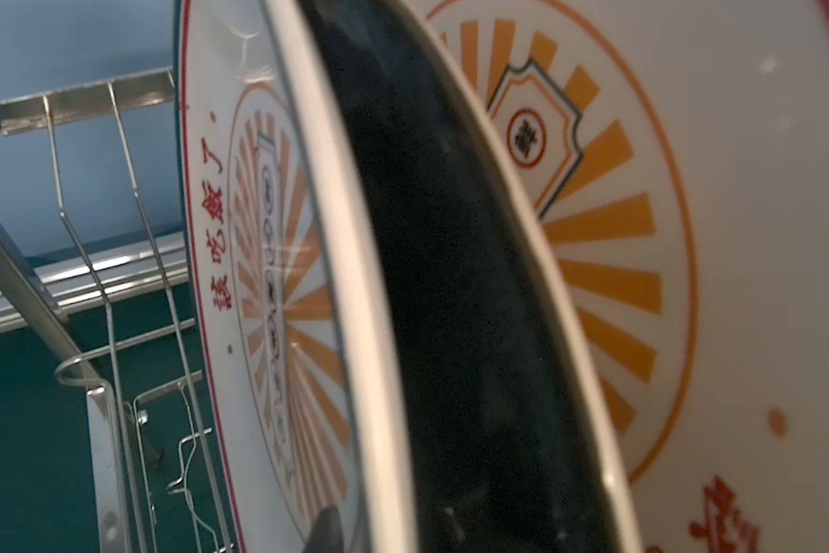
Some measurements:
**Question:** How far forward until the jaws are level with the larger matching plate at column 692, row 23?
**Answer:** 0.017 m

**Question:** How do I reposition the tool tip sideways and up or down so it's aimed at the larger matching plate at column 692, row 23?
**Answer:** right 0.046 m, up 0.075 m

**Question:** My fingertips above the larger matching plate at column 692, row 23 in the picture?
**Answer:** no

